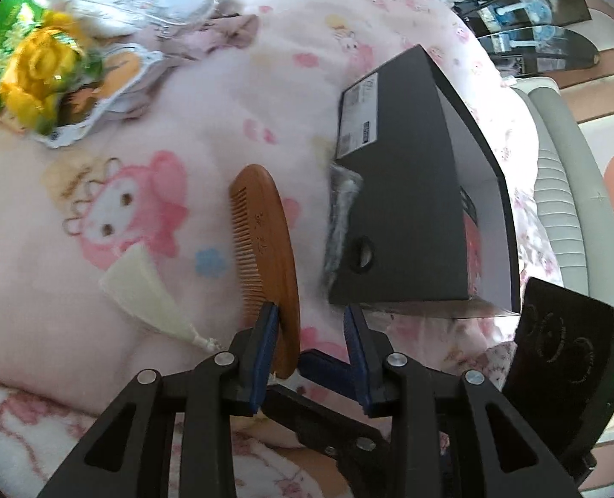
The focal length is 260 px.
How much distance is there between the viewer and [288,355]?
12.4cm

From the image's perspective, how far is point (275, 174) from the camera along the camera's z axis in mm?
176

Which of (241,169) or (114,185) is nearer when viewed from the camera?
(114,185)

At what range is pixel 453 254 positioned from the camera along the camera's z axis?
5.12 inches

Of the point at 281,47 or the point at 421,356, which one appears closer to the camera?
the point at 281,47

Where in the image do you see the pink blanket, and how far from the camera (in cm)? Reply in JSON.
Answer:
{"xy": [204, 122], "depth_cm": 14.9}

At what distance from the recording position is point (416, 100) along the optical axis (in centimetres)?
17.2

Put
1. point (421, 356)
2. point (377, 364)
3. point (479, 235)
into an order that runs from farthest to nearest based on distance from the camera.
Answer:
point (479, 235), point (421, 356), point (377, 364)

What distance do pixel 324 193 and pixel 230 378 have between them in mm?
158

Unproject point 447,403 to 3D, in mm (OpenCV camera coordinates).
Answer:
(43, 48, 63)

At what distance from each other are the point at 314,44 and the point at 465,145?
232 millimetres

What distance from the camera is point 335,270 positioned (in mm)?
195

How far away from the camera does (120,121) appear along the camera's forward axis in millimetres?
115

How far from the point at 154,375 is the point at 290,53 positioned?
0.869 ft

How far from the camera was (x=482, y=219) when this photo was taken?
0.366 meters

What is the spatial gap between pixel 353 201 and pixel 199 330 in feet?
0.471

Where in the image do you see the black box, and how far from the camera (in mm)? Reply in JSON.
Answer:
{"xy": [421, 204], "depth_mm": 153}

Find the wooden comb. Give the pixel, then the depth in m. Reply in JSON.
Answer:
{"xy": [264, 259], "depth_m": 0.130}

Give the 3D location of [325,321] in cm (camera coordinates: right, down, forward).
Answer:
(1.4, 5.3, 18.6)

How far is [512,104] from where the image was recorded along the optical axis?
613 millimetres
